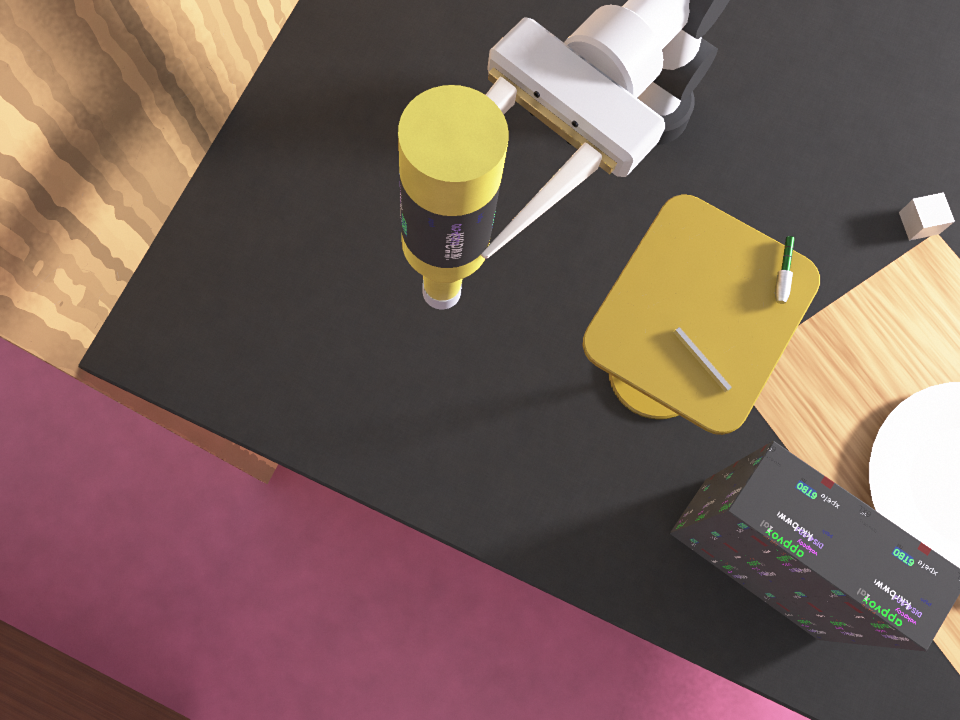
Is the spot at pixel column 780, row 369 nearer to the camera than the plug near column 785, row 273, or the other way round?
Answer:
The plug near column 785, row 273
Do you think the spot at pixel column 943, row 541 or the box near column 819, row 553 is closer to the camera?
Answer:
The box near column 819, row 553
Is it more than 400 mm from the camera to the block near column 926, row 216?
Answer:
Yes
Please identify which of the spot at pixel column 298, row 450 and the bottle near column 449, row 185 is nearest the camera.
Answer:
The bottle near column 449, row 185
